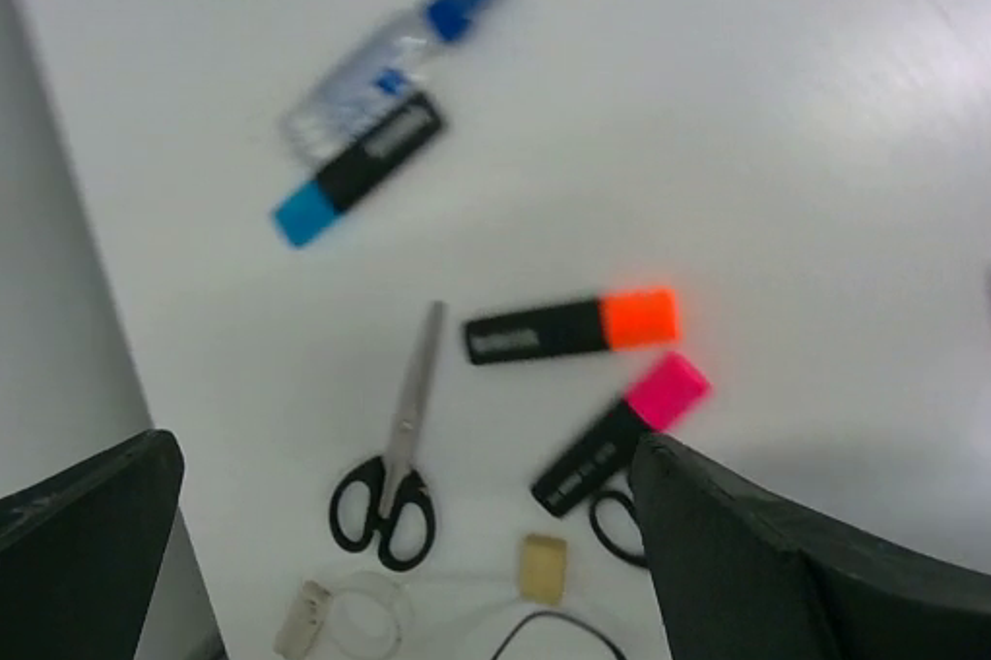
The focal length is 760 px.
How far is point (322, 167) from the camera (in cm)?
38.8
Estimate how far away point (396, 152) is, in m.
0.376
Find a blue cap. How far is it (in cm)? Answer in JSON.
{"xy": [454, 6], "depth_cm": 33.8}
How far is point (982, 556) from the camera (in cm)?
33.4
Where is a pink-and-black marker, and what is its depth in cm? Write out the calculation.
Pixel: (673, 385)
Edges: (539, 503), (695, 366)
Size in the image = sqrt((695 - 539)**2 + (503 - 366)**2) = 208 px
True size ~ 10.4 cm
Depth = focal length * true size / size in the image = 760 * 10.4 / 208 = 38.0 cm
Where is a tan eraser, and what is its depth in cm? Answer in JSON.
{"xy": [545, 554], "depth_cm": 39.8}
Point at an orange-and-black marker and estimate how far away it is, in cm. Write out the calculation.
Pixel: (617, 321)
Edges: (464, 341), (675, 313)
Size in the image = sqrt((675 - 464)**2 + (341 - 313)**2) = 213 px
True size ~ 10.4 cm
Depth = focal length * true size / size in the image = 760 * 10.4 / 213 = 37.1 cm
